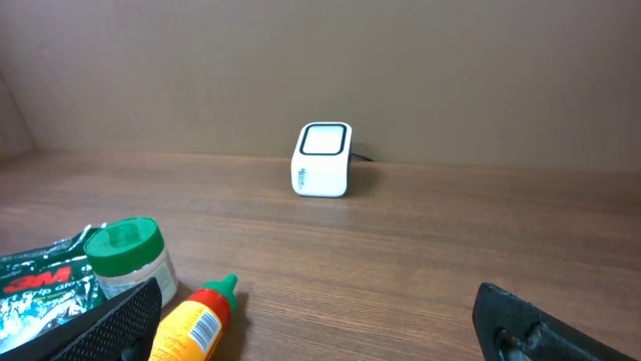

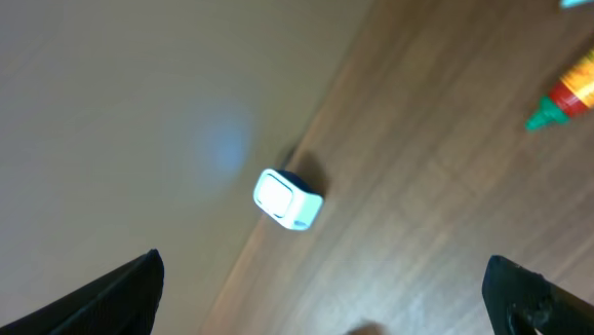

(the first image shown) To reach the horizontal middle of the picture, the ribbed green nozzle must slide right.
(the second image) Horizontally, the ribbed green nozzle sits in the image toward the right.
